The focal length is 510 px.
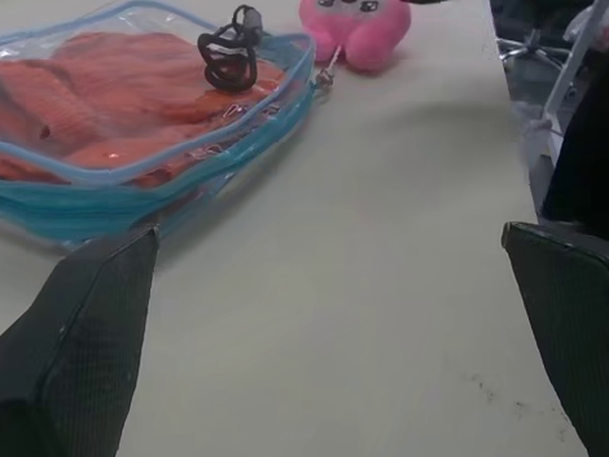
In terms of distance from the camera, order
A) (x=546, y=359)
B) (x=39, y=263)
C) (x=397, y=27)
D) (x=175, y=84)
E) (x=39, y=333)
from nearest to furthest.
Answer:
(x=39, y=333) < (x=546, y=359) < (x=39, y=263) < (x=175, y=84) < (x=397, y=27)

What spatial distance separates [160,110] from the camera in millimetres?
267

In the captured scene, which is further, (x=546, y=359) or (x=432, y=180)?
(x=432, y=180)

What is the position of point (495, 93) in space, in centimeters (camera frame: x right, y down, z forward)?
(16.9, -12.0, 46.0)

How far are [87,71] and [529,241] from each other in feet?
0.864

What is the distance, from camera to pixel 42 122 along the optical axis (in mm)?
225

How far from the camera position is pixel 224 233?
0.245 meters

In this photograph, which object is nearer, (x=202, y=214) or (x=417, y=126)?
(x=202, y=214)

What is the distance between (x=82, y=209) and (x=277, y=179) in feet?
0.399

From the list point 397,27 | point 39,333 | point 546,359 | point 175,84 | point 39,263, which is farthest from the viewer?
point 397,27

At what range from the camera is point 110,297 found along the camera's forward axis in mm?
74

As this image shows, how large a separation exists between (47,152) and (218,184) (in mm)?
77

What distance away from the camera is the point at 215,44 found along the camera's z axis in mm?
309

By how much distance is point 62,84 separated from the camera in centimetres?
25.3

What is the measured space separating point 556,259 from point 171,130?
0.689 ft

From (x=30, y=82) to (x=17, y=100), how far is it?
1.8cm

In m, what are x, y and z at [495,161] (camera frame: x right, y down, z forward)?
(0.127, -0.045, 0.347)

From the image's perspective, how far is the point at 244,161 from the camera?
0.245 meters

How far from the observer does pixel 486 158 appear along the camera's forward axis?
34.9cm

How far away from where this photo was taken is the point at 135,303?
0.084 m

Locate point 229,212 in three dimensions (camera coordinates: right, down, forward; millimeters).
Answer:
(-38, -8, 258)
